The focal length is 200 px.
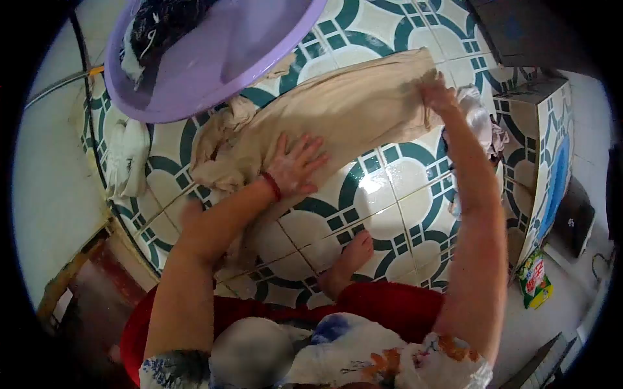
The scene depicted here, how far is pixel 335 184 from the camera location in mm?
468

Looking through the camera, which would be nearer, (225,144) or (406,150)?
(225,144)

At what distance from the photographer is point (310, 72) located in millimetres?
374

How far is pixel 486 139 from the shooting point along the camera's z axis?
1.195 ft

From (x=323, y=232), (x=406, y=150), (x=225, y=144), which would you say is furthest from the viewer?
(x=323, y=232)

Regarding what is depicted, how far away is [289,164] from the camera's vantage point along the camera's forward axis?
0.403 metres

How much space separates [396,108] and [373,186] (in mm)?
196

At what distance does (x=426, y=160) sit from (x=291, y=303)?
58.7 centimetres

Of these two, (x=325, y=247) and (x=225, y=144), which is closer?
(x=225, y=144)

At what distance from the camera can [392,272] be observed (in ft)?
1.989

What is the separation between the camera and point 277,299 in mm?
608

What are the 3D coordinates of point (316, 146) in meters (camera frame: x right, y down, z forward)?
(-0.003, -0.103, 0.417)

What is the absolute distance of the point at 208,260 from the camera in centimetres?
24.6

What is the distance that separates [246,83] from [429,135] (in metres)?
0.424

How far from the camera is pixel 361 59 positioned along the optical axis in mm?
359

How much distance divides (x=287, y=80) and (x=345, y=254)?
1.486ft

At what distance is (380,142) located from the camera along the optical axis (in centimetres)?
43.5

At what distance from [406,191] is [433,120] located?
0.202 metres

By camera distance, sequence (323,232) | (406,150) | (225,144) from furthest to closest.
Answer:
(323,232) → (406,150) → (225,144)

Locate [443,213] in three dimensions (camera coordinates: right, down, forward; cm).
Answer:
(38.7, 5.6, 52.1)

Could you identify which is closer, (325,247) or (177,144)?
(177,144)

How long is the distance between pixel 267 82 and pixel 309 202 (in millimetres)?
297

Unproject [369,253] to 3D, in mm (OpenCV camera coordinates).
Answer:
(144, 162, 527)
